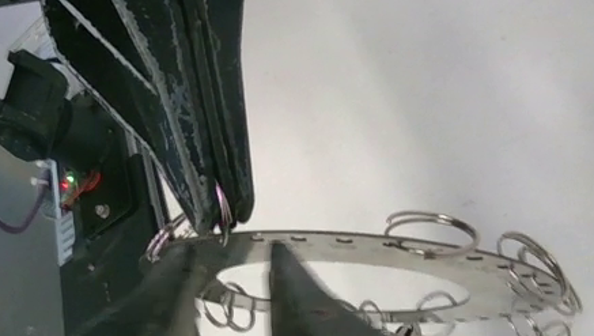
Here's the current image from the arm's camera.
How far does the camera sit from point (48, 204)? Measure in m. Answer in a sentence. I'd say 0.637 metres.
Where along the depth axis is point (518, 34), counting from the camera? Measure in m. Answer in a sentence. Point (518, 34) sits about 0.417 metres away.
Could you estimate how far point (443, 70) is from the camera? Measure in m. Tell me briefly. About 0.438 metres from the camera.
